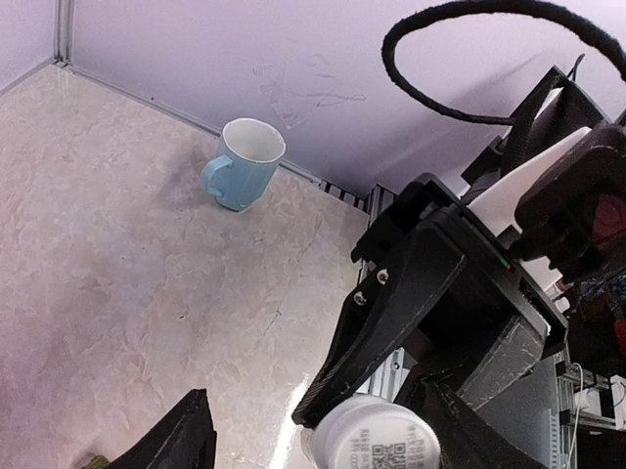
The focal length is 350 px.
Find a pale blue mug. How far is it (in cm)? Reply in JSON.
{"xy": [248, 136], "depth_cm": 43.7}
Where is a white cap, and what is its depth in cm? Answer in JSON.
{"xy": [368, 432], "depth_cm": 7.1}
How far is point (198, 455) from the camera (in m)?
0.080
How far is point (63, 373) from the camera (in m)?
0.269
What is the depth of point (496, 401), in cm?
46.9
